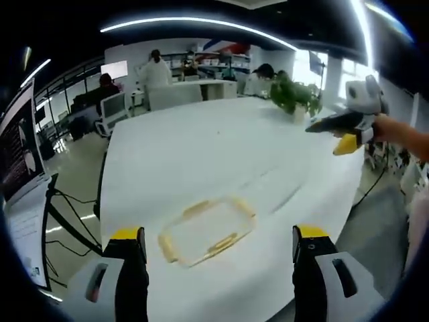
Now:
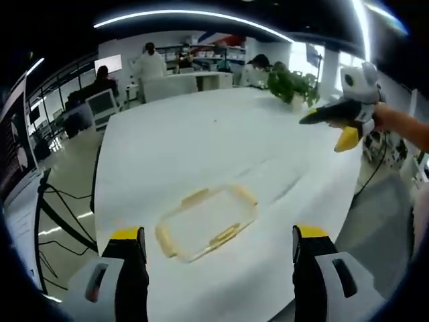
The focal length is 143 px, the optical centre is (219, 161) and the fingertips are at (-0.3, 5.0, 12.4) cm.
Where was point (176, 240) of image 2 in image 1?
[177, 248]
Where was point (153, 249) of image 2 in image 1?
[154, 253]
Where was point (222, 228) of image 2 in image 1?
[220, 237]
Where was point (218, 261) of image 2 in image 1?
[217, 268]
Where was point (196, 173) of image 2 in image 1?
[198, 185]
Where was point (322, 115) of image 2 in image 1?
[326, 126]
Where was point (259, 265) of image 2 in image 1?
[258, 274]
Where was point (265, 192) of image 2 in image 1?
[265, 203]
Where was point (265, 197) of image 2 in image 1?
[263, 208]
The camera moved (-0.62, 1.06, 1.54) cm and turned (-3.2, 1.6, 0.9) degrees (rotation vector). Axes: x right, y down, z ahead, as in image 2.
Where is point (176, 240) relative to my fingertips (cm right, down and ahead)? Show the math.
Match in image 1: (177, 248)
Lens distortion: too large to triangulate
Depth by eye ≈ 22.3 cm
Right of the camera ≈ -7.8 cm
Down from the camera ≈ 14.6 cm
Offset = (right, down, depth) - fingertips = (-7.8, 14.6, 22.3) - (-0.3, 5.0, 12.4) = (-7.5, 9.6, 9.9) cm
Between the fingers? no
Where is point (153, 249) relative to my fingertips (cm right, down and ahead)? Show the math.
Match in image 1: (154, 253)
Lens distortion: too large to triangulate
Depth by eye ≈ 20.3 cm
Right of the camera ≈ -11.9 cm
Down from the camera ≈ 16.2 cm
Offset = (right, down, depth) - fingertips = (-11.9, 16.2, 20.3) - (-0.3, 5.0, 12.4) = (-11.6, 11.2, 7.9) cm
Between the fingers? no
